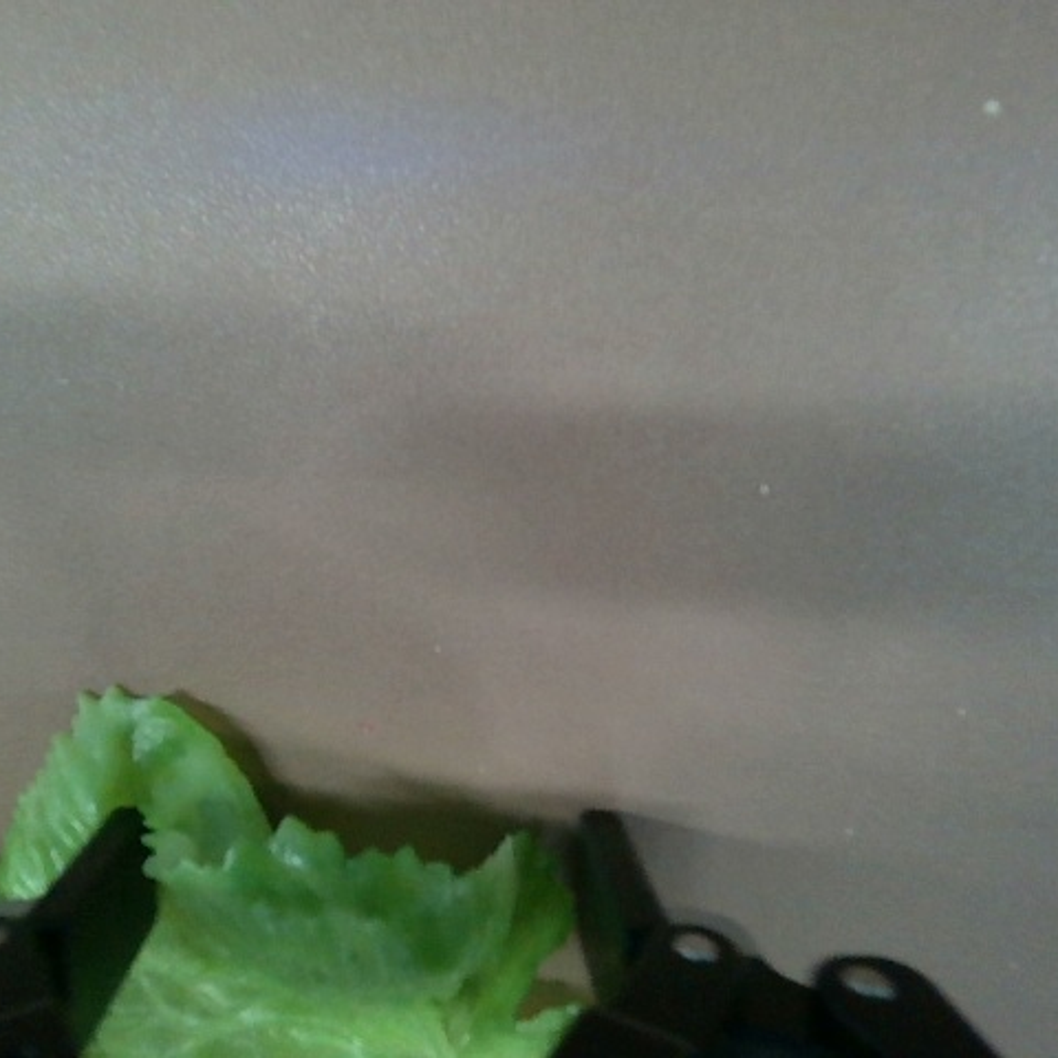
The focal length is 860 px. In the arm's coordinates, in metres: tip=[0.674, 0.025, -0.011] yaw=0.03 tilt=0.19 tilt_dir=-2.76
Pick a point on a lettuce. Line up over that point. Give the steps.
Lettuce: at (287, 946)
Going straight down, the gripper lands at: (372, 843)
Error right in the image ~ -0.005 m
Error up in the image ~ 0.001 m
Image right, in the arm's axes = (cos(yaw), sin(yaw)) = (cos(0.03), sin(0.03)) = (1.000, 0.030)
Image up, in the arm's axes = (-sin(yaw), cos(yaw)) = (-0.030, 1.000)
Move = error right * image right + error up * image up = -0.005 * (1.000, 0.030) + 0.001 * (-0.030, 1.000) = (-0.005, 0.001) m
Goal = tip + move = (0.674, 0.025) + (-0.005, 0.001) = (0.669, 0.026) m
Length of the move = sqrt((-0.005)**2 + 0.001**2) = 0.005 m
Already lined up (within 0.02 m)? 0.005 < 0.02, so yes
